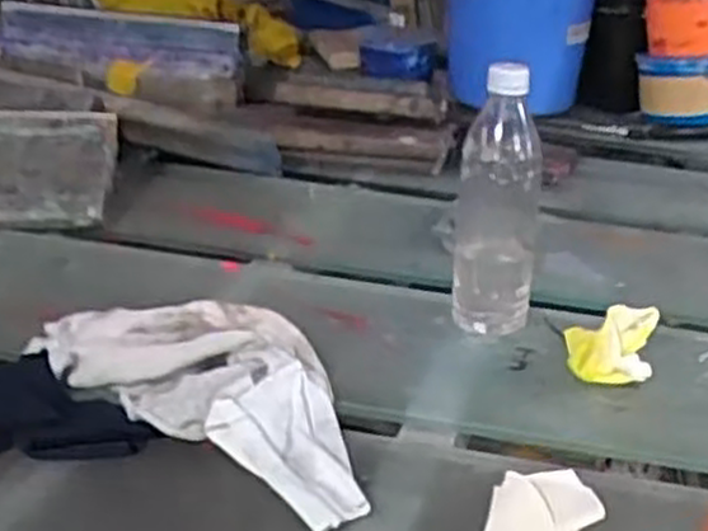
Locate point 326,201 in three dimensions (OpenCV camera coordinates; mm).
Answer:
(-25, -64, 1017)

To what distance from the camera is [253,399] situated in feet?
2.033

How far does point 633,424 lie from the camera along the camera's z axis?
63.3 cm

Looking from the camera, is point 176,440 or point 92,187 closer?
point 176,440

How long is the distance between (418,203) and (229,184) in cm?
19.5

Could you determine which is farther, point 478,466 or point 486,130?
point 486,130

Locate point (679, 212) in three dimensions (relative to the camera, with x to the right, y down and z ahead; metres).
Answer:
(0.342, -0.057, 0.996)

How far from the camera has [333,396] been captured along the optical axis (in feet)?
2.175

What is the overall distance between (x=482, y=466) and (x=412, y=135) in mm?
529

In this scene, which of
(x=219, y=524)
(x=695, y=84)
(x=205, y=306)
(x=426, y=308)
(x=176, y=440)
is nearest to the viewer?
(x=219, y=524)

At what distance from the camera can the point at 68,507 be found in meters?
0.568

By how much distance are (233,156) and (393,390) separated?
0.444 metres

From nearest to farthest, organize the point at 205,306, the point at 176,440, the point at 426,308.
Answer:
the point at 176,440
the point at 205,306
the point at 426,308

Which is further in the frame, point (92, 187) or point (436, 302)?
point (92, 187)

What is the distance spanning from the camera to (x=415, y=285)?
842mm

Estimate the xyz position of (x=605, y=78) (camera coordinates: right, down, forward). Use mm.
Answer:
(306, -229, 1171)

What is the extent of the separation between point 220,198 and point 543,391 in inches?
17.82

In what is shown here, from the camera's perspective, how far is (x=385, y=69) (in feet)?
3.935

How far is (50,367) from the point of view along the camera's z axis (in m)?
0.670

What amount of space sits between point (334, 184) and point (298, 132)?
0.083 metres

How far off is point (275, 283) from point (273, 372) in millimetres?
201

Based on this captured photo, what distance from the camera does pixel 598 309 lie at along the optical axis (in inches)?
31.42

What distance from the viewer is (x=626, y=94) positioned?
3.984 ft
